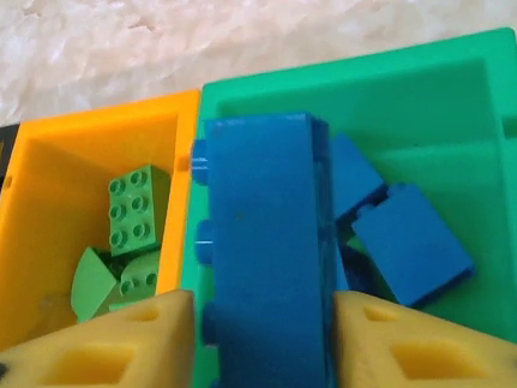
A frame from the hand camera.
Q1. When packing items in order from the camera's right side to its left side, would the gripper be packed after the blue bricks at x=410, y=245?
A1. yes

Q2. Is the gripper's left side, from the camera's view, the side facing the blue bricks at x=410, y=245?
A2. no

